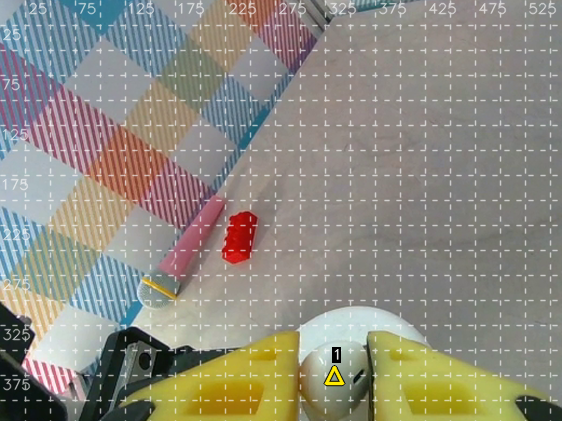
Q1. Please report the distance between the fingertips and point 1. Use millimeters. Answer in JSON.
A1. {"answer_mm": 12}

